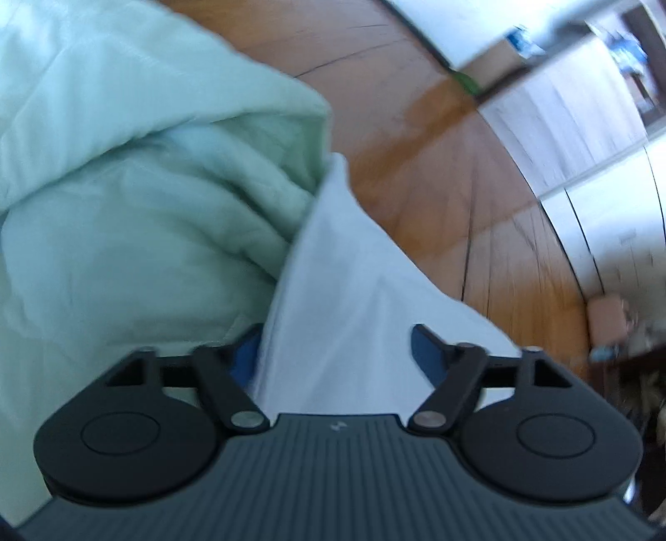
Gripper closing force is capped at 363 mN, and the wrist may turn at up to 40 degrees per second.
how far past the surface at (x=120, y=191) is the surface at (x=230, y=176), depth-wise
about 3.9 cm
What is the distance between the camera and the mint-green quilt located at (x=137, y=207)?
about 13.4 cm
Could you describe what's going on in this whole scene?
A black gripper is at the bottom of the view, with a white cloth just beyond it and a puffy pale green quilt on the left. Behind them is a glossy brown wooden floor, with white furniture and some blurry clutter at the upper right.
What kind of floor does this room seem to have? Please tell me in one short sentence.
The floor looks like shiny brown wooden boards.
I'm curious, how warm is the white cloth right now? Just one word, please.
Unknown
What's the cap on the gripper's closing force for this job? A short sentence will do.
The gripper's closing force is capped at 363 mN.
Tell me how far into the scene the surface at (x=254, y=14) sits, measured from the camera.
about 33.0 cm
